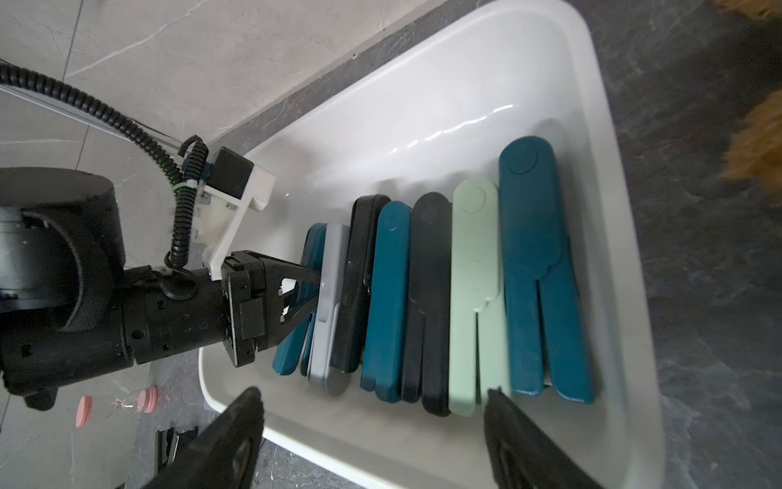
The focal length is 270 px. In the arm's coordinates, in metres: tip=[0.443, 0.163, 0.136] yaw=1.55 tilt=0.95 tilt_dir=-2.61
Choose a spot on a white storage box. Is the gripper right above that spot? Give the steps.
White storage box: at (501, 78)
Spot straight below the gripper: (466, 374)
Gap right in the picture ~ 0.042 m
Gap up in the picture ~ 0.170 m
Picture right, in the arm's axes = (cos(yaw), sin(yaw)) = (cos(1.55), sin(1.55)) = (0.021, 1.000)
Picture up, in the arm's axes = (-sin(yaw), cos(yaw)) = (-1.000, 0.021)
Move = gap right * picture right + gap up * picture up = 0.042 * (0.021, 1.000) + 0.170 * (-1.000, 0.021) = (-0.169, 0.046) m
New position = tip + move = (0.443, 0.163) + (-0.169, 0.046) = (0.274, 0.209) m
Length of the move = sqrt((-0.169)**2 + 0.046**2) = 0.175 m
Lined up (within 0.02 m)? 0.175 >= 0.02, so no
